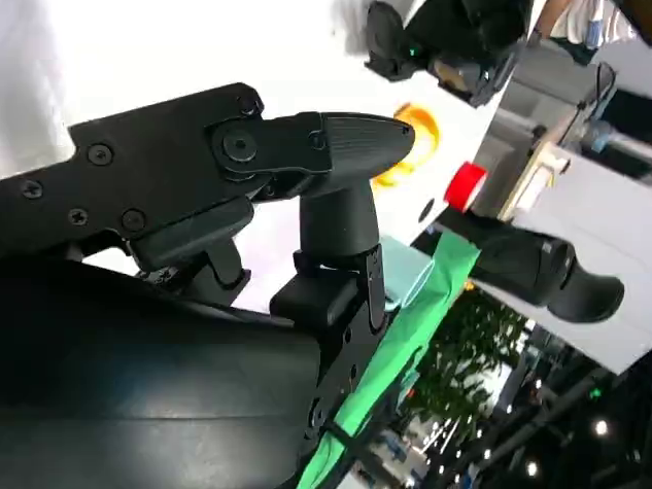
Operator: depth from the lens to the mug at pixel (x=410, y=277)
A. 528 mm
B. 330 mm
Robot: A. 528 mm
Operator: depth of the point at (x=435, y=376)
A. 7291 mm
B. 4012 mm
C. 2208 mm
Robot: B. 4012 mm
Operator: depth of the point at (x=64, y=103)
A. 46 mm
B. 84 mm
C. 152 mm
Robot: C. 152 mm
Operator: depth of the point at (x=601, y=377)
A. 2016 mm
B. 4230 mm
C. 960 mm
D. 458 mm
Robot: B. 4230 mm
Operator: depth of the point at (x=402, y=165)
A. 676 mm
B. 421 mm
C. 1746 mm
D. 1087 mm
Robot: B. 421 mm
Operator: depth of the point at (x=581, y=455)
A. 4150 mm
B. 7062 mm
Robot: A. 4150 mm
